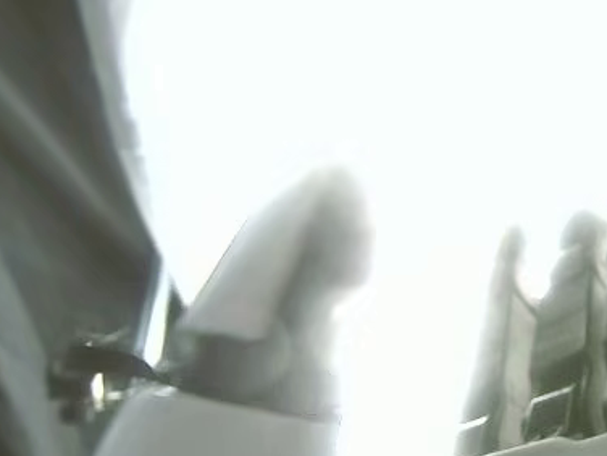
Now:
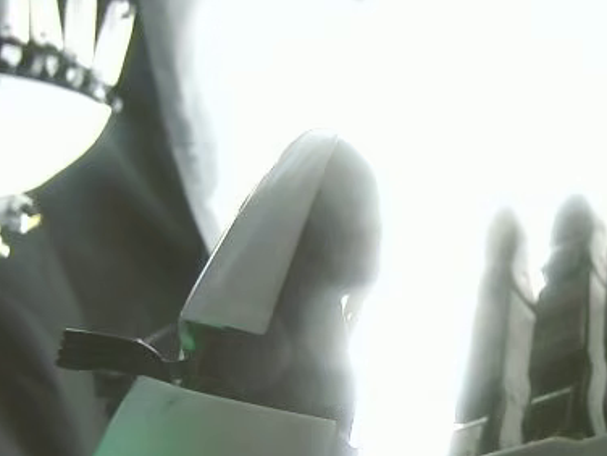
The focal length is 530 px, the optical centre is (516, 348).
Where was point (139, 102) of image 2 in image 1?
[80, 103]
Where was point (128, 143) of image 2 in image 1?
[72, 147]
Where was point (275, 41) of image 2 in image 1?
[217, 38]
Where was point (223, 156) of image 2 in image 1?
[170, 154]
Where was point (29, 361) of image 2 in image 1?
out of view
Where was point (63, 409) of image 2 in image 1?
[15, 419]
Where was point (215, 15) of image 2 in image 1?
[157, 14]
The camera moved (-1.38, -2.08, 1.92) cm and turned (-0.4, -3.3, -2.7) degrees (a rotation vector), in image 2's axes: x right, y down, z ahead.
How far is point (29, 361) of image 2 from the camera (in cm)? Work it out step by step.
Match in image 1: out of view, so can't triangulate
Depth by eye ≈ 60.0 cm
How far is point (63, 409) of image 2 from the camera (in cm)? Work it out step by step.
Match in image 1: (15, 419)
Lens distortion: too large to triangulate
Depth by eye ≈ 64.7 cm
